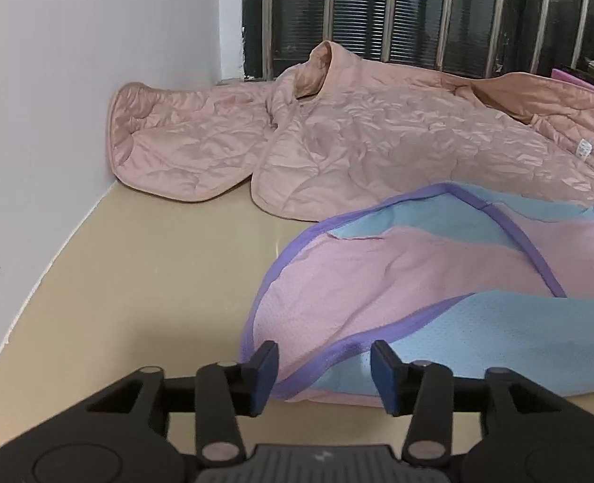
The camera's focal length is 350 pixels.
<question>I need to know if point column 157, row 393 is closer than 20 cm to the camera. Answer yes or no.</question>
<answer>yes</answer>
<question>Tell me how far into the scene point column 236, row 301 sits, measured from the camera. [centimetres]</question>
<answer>23.5 cm</answer>
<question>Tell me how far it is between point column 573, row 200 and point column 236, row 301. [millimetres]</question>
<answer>403 mm</answer>
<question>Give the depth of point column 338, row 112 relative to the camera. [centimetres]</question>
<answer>52.9 cm</answer>
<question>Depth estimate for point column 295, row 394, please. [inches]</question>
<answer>6.9 in</answer>
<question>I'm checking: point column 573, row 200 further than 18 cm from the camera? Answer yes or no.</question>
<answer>yes</answer>
